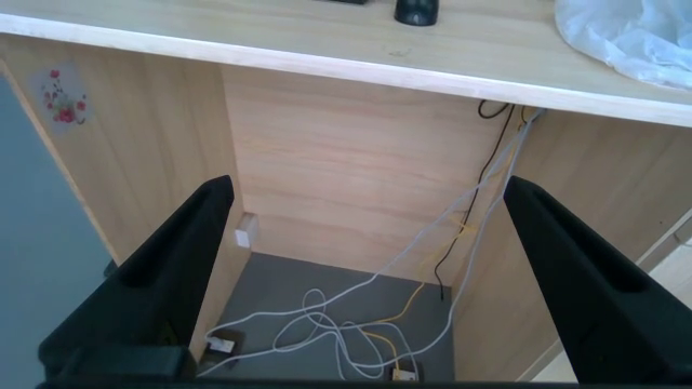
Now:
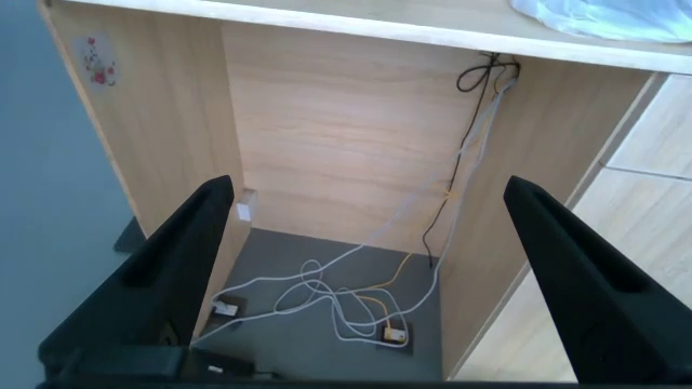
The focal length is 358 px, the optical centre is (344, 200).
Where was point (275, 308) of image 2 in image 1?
[274, 344]
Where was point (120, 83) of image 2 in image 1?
[93, 120]
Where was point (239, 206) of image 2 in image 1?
[237, 233]
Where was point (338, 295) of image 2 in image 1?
[343, 330]
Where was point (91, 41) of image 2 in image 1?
[54, 74]
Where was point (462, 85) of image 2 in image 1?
[484, 111]
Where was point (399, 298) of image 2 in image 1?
[409, 336]
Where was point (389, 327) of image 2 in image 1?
[398, 369]
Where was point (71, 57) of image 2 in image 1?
[28, 95]
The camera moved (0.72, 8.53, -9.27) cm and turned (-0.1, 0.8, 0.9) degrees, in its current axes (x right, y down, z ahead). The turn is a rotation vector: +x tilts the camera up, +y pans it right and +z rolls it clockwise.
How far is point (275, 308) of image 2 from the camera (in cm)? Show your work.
In image 1: (274, 344)
Lens distortion: small
Without the rotation = (274, 344) rotated by (0.1, -0.8, -0.9) degrees = (271, 345)
Shift in y = 345 - 308 = 37 px
Pixels from centre = 345 - 200 = 145 px
Depth = (focal length × move down - pixels from centre × move ahead) / shift = (358 × 8.53 - 145 × (-9.27)) / 37 = (3053.74 - (-1344.15)) / 37 = 4397.89 / 37 = 118.9 cm
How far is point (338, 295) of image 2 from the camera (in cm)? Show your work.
In image 1: (343, 330)
Lens distortion: small
Without the rotation = (343, 330) rotated by (0.1, -0.8, -0.9) degrees = (340, 329)
Shift in y = 329 - 295 = 34 px
Pixels from centre = 329 - 200 = 129 px
Depth = (focal length × move down - pixels from centre × move ahead) / shift = (358 × 8.53 - 129 × (-9.27)) / 34 = (3053.74 - (-1195.83)) / 34 = 4249.57 / 34 = 125.0 cm
